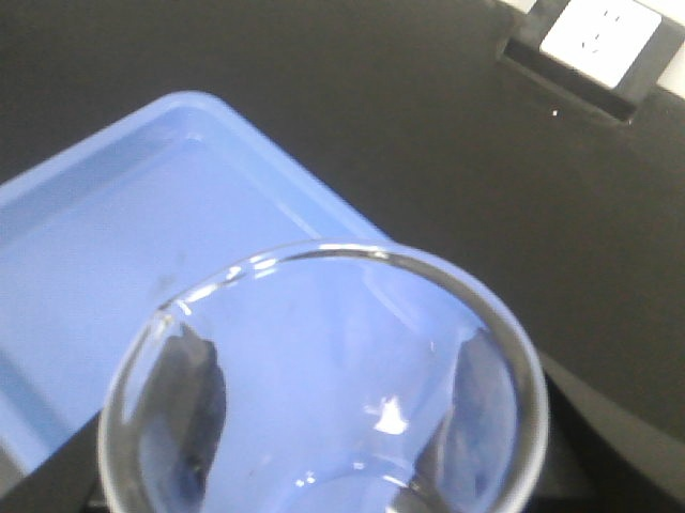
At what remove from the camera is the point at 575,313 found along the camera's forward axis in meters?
0.433

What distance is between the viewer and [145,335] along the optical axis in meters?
0.100

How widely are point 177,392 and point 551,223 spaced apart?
44.1cm

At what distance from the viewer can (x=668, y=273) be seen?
1.539 feet

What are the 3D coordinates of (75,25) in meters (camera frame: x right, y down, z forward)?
(-0.259, -0.210, 0.519)

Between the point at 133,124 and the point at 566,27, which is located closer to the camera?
the point at 133,124

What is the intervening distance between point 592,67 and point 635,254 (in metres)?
0.205

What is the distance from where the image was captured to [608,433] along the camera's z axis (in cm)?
8.0

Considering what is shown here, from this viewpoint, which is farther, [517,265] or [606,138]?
[606,138]

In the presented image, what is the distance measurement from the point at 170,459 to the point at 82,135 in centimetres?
42.7

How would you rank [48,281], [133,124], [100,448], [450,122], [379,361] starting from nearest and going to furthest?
[100,448] → [379,361] → [48,281] → [133,124] → [450,122]

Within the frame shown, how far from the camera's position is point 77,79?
1.584 feet

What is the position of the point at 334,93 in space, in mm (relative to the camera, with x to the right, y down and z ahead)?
(-7, -145, 521)

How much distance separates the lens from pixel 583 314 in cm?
43.3

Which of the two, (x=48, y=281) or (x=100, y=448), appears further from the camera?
(x=48, y=281)

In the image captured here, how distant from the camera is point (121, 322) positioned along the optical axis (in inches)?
14.55

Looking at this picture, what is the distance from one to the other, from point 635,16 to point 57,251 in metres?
0.589

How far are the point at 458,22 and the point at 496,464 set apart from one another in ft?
2.010

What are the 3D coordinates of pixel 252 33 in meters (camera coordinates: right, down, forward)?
(-0.093, -0.214, 0.549)

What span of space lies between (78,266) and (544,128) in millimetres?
447

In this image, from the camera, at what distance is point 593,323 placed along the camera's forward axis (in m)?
0.430

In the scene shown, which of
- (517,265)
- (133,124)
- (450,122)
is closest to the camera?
(133,124)

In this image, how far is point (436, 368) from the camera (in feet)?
0.356
